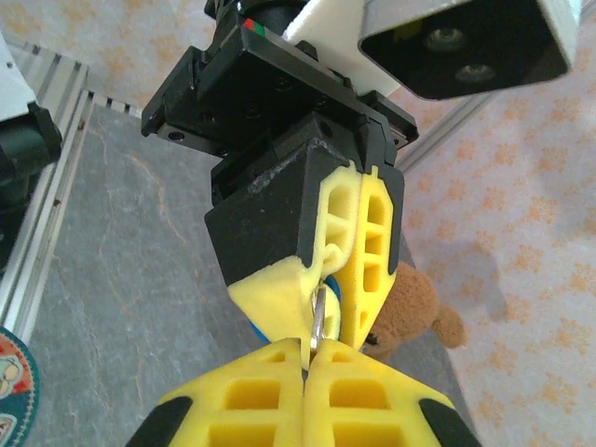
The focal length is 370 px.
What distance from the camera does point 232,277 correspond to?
12.2 cm

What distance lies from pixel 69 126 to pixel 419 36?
0.609 meters

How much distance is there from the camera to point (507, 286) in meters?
0.684

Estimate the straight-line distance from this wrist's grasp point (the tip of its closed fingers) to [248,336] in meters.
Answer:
0.448

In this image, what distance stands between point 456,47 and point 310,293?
0.248 feet

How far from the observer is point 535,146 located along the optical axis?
700 millimetres

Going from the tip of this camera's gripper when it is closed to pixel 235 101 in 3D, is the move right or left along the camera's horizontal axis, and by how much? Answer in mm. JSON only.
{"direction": "left", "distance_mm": 21}

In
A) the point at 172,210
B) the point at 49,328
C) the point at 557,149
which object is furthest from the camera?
the point at 557,149

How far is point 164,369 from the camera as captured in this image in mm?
433

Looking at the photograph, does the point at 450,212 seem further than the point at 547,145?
Yes

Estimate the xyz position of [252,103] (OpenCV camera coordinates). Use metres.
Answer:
(-0.016, -0.037, 0.115)

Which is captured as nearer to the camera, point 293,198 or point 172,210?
point 293,198

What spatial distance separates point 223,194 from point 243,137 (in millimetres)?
28

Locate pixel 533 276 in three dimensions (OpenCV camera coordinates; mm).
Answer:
(419, 101, 654)

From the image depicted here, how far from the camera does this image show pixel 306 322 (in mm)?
107

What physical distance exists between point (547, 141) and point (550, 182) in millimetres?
83

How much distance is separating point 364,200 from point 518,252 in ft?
2.244

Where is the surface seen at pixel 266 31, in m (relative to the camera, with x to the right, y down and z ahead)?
(-0.010, -0.056, 0.107)

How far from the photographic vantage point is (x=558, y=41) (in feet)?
0.276

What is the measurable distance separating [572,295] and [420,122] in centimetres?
47.3

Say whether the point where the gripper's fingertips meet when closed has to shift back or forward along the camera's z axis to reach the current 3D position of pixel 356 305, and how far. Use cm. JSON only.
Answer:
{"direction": "forward", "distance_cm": 2.7}

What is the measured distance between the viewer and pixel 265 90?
0.110 meters

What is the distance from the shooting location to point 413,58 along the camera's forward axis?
3.82 inches

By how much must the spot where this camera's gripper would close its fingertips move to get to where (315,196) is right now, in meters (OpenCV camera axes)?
(0.004, -0.042, 0.015)

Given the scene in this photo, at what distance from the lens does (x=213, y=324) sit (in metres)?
0.498

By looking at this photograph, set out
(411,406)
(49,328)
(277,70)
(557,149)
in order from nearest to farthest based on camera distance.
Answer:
(411,406), (277,70), (49,328), (557,149)

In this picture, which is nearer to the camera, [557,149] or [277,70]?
[277,70]
